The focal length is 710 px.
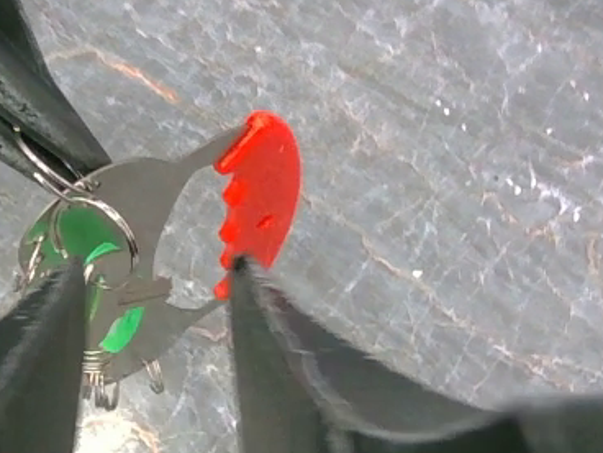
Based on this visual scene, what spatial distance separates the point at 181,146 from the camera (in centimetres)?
42.3

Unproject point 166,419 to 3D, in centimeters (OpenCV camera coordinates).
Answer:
(-6.9, 9.8, 35.8)

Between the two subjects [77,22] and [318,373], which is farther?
[77,22]

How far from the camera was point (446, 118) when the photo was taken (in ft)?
1.413

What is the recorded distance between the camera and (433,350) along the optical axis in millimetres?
375

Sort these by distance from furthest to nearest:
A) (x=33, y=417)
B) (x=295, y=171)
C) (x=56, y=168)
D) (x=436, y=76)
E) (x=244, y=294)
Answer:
(x=436, y=76)
(x=295, y=171)
(x=56, y=168)
(x=244, y=294)
(x=33, y=417)

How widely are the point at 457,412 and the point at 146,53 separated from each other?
415mm

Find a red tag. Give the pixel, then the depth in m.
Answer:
(261, 189), 0.199 m

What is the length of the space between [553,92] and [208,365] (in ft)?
0.826

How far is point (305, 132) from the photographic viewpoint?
427 millimetres

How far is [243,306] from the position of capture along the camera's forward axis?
121mm

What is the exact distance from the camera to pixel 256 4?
0.469m

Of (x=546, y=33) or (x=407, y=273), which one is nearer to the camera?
(x=407, y=273)

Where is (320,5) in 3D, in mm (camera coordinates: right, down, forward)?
(11, -144, 467)

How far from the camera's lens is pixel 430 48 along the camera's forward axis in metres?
0.452

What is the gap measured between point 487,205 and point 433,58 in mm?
102

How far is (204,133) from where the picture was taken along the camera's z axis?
0.427 metres

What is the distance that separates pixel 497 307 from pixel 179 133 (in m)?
0.201
